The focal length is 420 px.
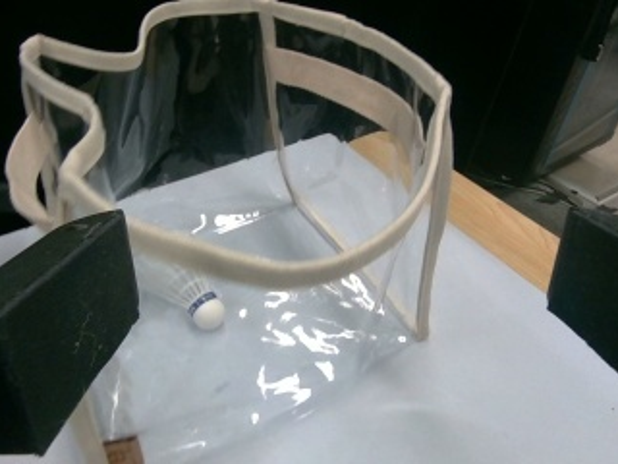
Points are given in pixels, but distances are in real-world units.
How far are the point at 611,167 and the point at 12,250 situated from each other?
84.74 inches

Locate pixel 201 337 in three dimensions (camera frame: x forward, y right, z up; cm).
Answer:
(33.7, -8.6, -8.4)

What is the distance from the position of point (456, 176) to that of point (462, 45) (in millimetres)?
988

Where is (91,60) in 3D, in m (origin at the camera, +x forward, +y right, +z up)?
(0.265, -0.138, 0.108)

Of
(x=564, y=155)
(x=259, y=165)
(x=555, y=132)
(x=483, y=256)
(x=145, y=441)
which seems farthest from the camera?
(x=564, y=155)

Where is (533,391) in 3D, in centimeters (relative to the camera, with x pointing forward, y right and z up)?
(30.1, 16.3, -11.5)

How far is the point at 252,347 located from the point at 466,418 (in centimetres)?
16.4

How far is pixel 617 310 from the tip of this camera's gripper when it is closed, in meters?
0.060

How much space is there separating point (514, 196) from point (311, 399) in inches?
61.66

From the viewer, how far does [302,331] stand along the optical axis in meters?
0.341

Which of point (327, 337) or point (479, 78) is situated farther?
point (479, 78)

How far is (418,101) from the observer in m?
0.233

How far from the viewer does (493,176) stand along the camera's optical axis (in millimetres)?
1595

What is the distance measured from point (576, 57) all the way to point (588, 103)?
317 millimetres

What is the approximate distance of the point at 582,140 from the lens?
1.684 metres

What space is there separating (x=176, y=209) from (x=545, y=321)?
0.369 m

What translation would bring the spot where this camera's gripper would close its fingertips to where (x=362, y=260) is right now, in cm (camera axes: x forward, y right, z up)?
(1.2, 0.6, -0.2)

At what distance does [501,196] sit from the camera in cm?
161.2

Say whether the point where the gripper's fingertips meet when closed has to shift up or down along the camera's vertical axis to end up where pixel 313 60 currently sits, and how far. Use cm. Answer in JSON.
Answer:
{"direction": "up", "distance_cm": 13.4}

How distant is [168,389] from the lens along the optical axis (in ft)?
1.000

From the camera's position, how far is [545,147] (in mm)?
1492

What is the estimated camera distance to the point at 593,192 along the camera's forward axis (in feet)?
5.474

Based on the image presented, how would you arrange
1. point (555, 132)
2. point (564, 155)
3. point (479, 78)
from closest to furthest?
1. point (479, 78)
2. point (555, 132)
3. point (564, 155)

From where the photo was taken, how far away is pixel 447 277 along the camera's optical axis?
38.1 centimetres

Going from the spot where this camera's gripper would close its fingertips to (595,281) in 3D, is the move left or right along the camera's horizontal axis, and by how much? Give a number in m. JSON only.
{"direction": "right", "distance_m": 0.045}

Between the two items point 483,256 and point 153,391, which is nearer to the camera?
point 153,391

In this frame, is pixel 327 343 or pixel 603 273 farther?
pixel 327 343
